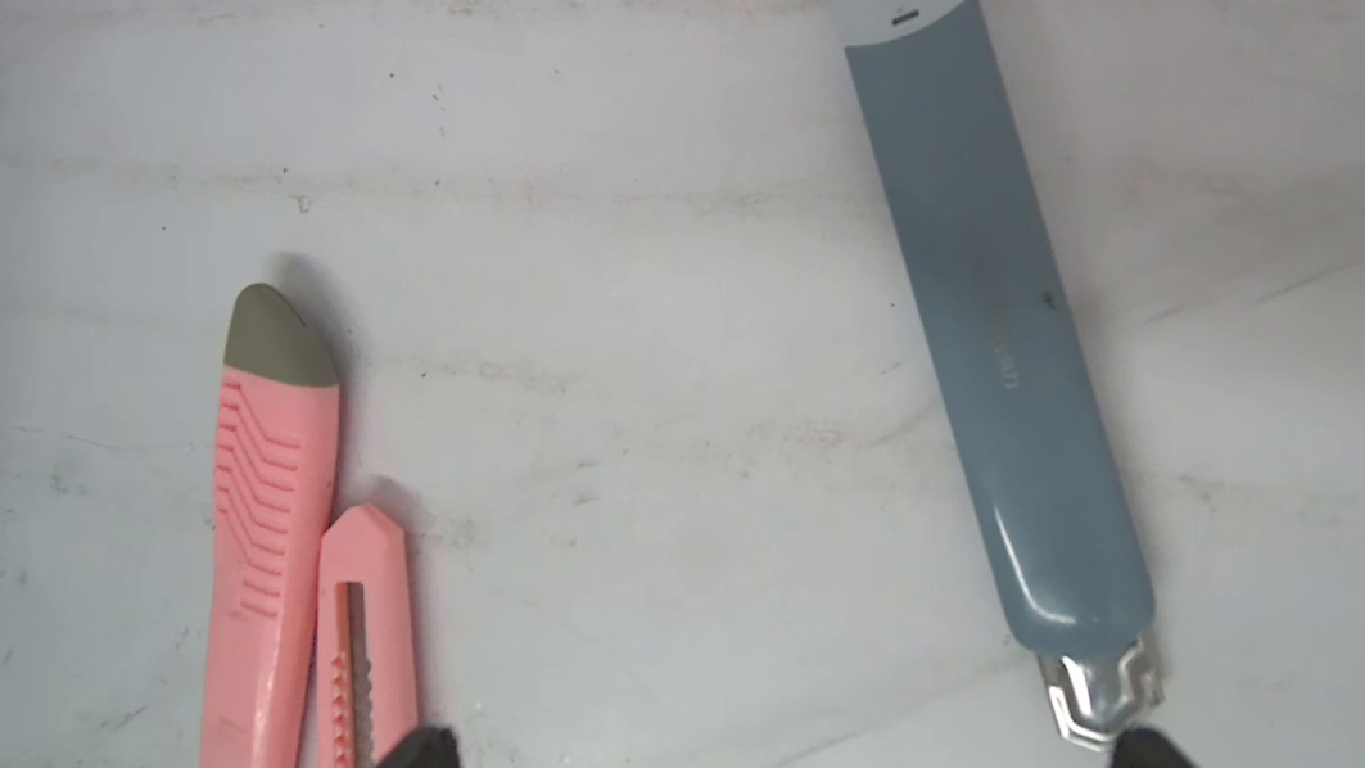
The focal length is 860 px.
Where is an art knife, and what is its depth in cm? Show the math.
Pixel: (997, 305)
Edges: (920, 322), (1061, 281)
Size in pixels = sqrt((1061 - 920)**2 + (322 - 281)**2) = 147 px
True size ~ 2.7 cm
Depth = focal length * true size / size in pixels = 860 * 2.7 / 147 = 15.8 cm
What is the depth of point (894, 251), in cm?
18.3
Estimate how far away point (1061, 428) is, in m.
0.161
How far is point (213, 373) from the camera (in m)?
0.236
